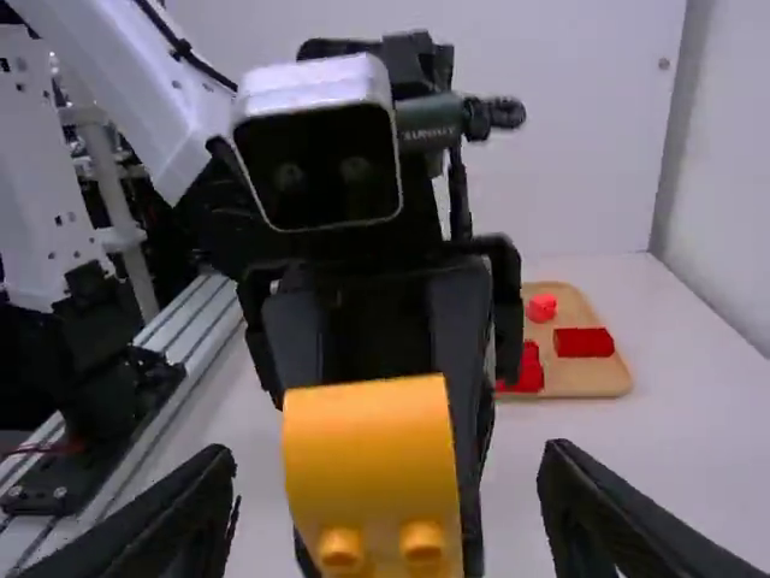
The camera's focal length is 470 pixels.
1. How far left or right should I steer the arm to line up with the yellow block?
Left 0.4cm
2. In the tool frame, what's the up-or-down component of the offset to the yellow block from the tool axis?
Up 1.1cm
